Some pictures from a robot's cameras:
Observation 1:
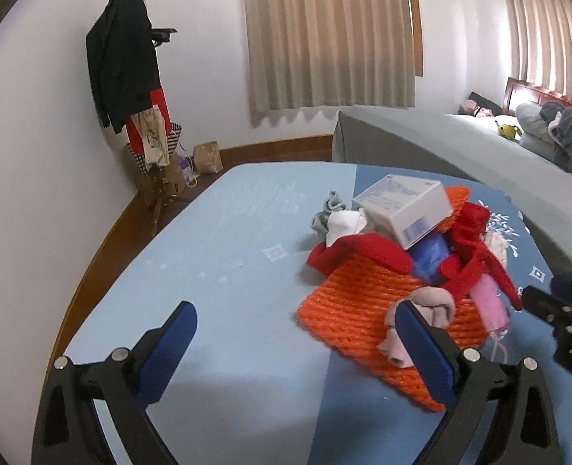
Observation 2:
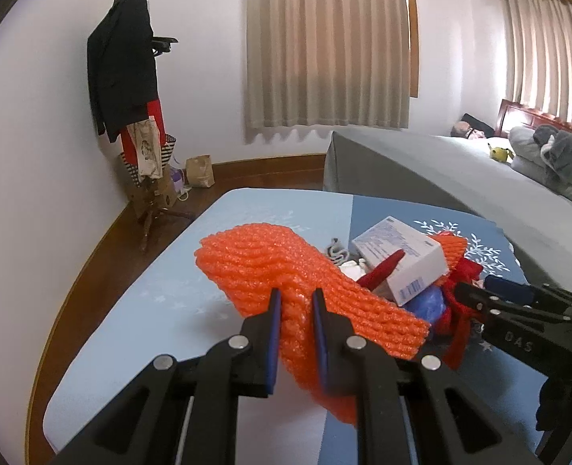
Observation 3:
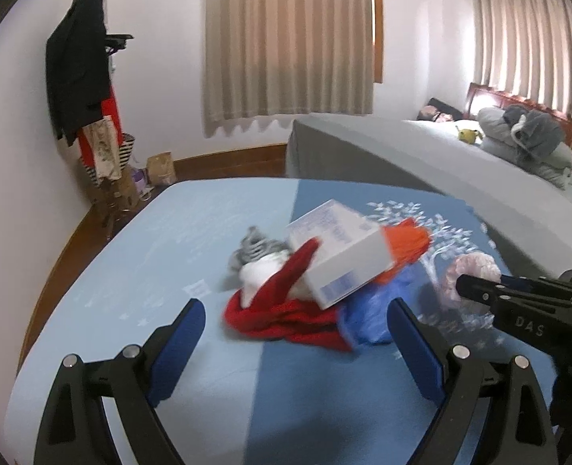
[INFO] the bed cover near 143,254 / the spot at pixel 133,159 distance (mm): 1979
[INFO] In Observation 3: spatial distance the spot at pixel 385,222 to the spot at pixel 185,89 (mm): 1963
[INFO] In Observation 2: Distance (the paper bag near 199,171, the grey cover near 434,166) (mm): 1753
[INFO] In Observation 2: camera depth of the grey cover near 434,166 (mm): 872
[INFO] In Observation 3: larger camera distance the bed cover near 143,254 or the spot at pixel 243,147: spot at pixel 243,147
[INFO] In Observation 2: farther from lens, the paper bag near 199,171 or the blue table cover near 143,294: paper bag
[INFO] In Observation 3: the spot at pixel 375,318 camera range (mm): 155
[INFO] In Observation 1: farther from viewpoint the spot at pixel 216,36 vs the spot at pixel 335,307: spot at pixel 216,36
